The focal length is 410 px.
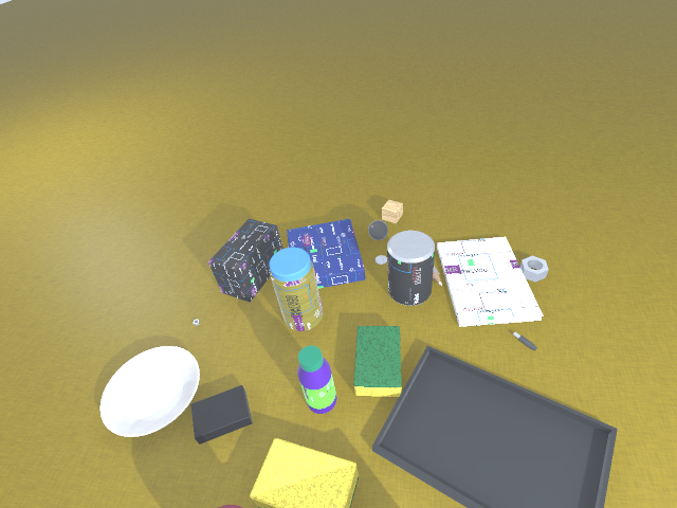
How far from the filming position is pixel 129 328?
72.3 cm

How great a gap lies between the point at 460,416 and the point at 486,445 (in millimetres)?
45

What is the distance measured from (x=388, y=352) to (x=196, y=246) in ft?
1.60

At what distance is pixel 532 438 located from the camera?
20.46 inches

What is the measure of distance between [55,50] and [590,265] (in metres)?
2.59

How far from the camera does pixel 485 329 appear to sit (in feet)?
2.12

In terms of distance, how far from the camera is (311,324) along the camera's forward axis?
66.8cm

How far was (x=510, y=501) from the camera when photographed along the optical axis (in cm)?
47.3

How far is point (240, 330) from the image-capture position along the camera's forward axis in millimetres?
694

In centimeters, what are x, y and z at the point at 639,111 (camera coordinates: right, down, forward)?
(78.7, -37.2, 107.7)

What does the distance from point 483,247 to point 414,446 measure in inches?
15.31

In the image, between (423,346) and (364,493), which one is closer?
(364,493)

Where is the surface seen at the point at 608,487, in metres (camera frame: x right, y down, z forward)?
(0.312, 0.269, 0.476)

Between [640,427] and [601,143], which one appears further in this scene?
[601,143]

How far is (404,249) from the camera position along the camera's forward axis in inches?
25.08

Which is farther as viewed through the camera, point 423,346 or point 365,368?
point 423,346

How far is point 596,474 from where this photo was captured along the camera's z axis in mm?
484
